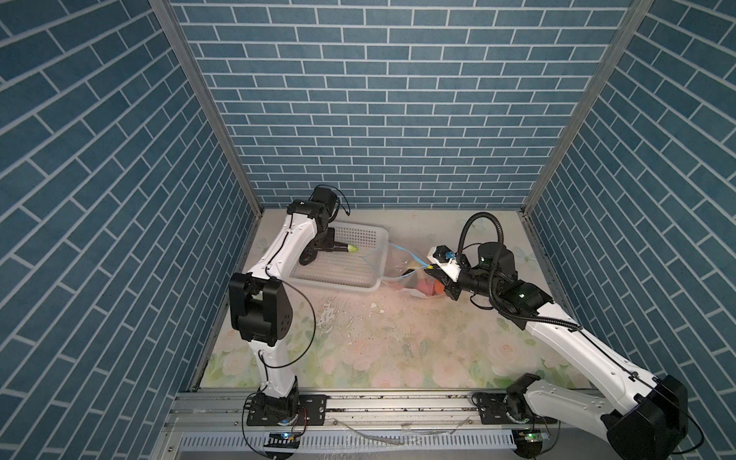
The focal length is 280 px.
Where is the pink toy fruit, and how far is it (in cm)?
(427, 285), 79.3 cm
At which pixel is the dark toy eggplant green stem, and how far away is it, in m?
(337, 246), 1.060 m
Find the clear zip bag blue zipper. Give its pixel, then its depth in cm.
(398, 269), 98.5 cm
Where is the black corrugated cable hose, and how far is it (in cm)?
(557, 322), 50.4 cm
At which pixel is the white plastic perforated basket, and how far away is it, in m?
(353, 271), 0.545 m
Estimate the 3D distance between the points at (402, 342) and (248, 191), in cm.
84.8
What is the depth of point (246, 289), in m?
0.528
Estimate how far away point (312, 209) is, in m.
0.637
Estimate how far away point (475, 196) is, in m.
1.225
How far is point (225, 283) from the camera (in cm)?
102.9
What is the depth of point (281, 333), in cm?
52.3
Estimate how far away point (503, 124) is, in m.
0.967
